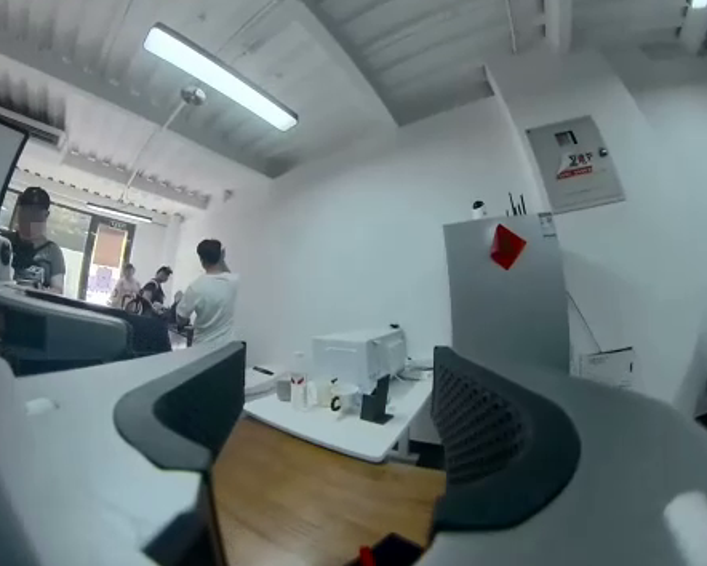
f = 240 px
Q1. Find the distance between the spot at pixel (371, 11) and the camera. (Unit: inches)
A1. around 35.6 inches

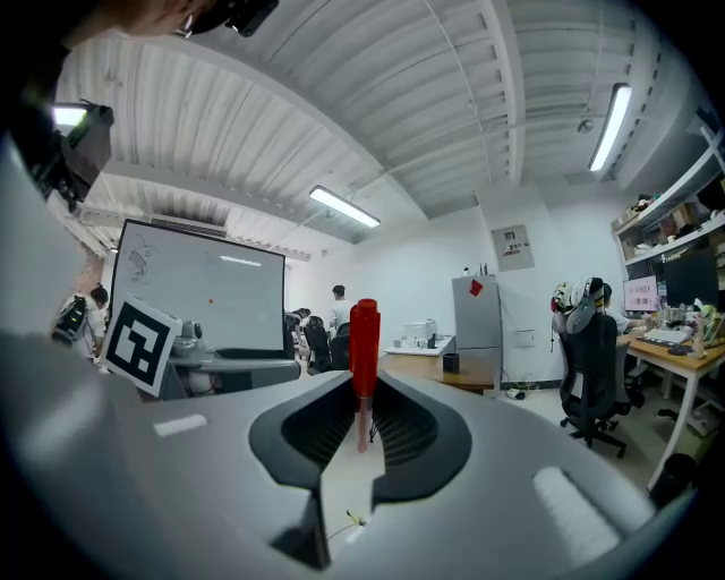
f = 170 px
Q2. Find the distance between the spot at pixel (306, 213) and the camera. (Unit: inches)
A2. around 105.0 inches

